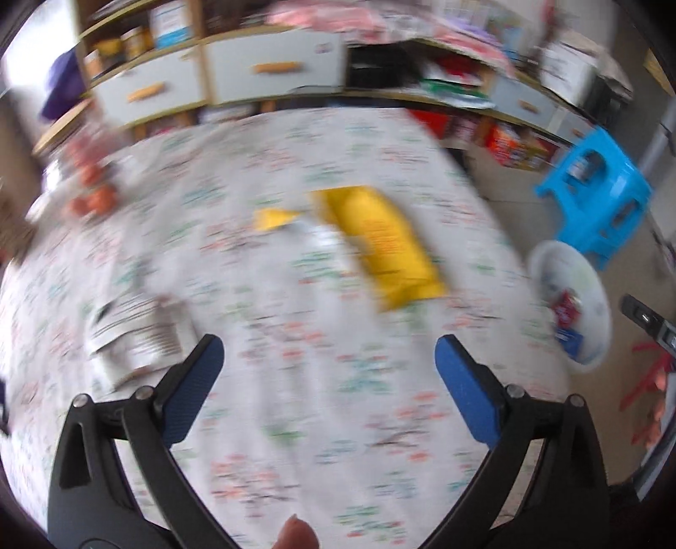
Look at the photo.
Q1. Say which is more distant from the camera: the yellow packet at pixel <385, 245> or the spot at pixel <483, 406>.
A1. yellow packet at pixel <385, 245>

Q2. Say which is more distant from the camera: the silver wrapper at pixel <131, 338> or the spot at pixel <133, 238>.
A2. spot at pixel <133, 238>

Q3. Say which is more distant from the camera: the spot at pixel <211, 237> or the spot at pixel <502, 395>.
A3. spot at pixel <211, 237>

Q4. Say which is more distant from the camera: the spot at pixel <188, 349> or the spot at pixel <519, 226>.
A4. spot at pixel <519, 226>

